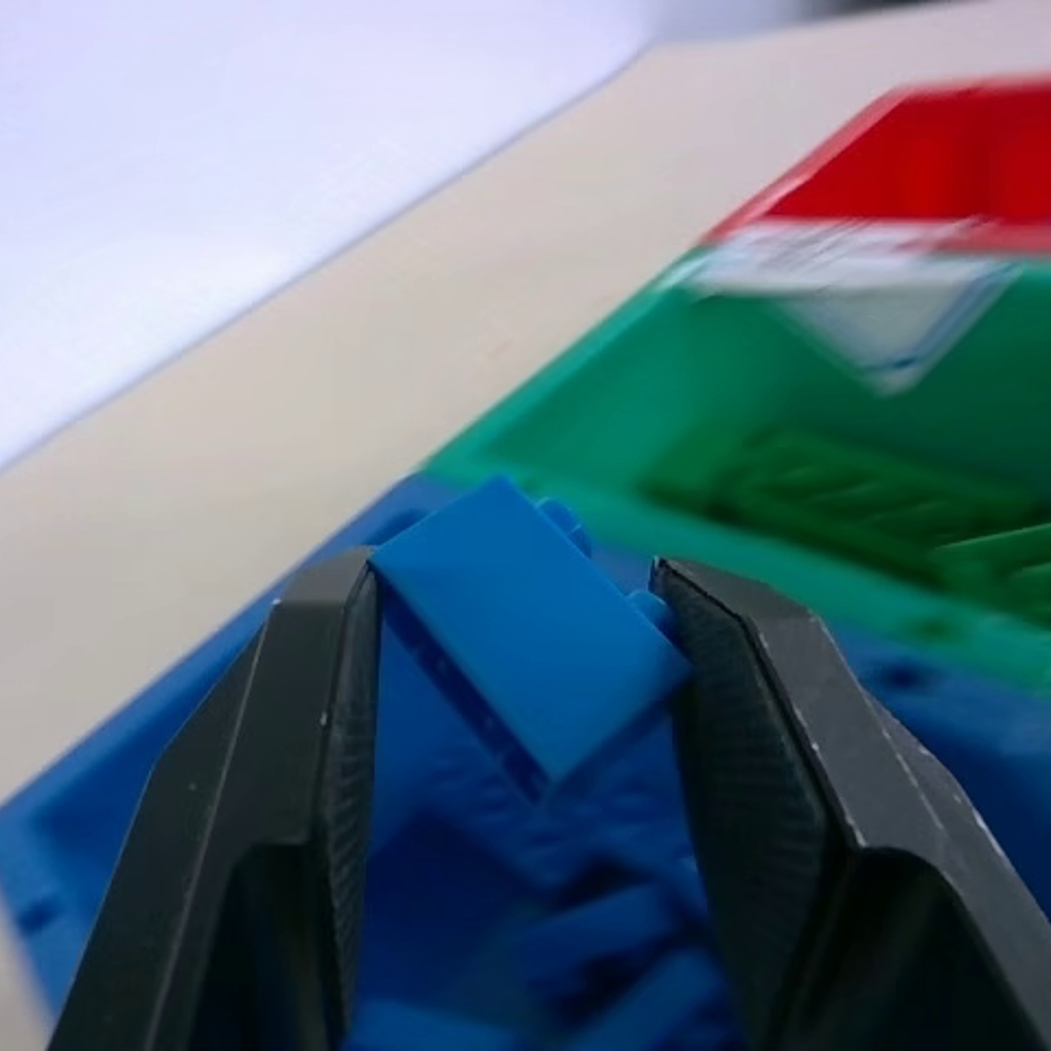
What would you say the width of the small blue block seen at [530, 627] is? No need to be exact.
0.02 metres.
How far away does the small blue block seen at [530, 627] sit from the point where this was shot? No need to be exact.
0.09 metres.
